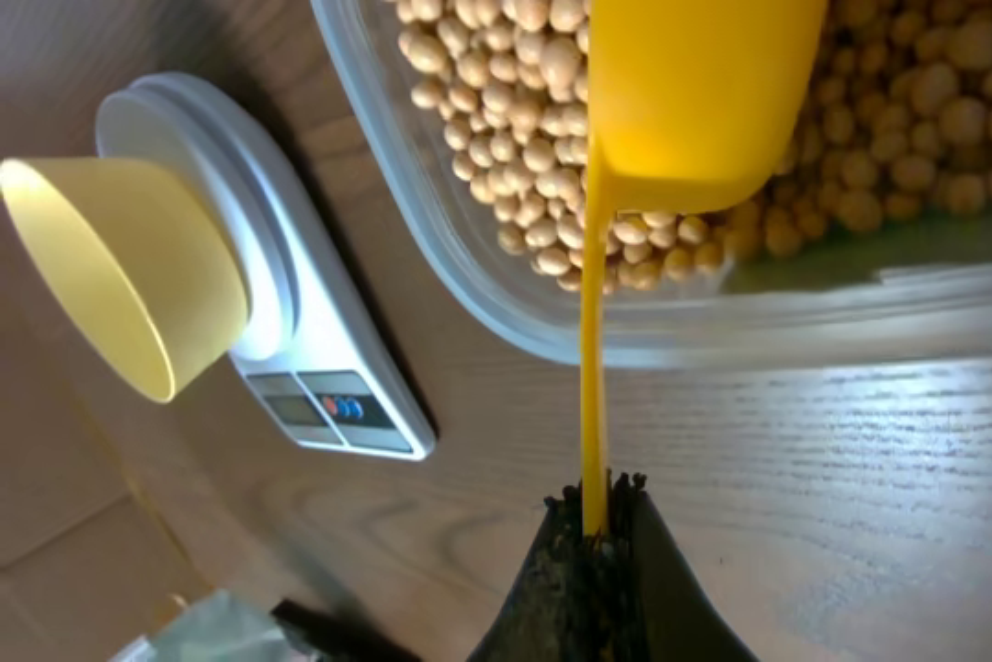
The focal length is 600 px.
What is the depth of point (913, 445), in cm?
17.2
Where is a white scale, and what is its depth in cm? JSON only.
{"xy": [304, 350], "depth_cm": 31.2}
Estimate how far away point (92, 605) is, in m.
0.863
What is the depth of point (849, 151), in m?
0.106
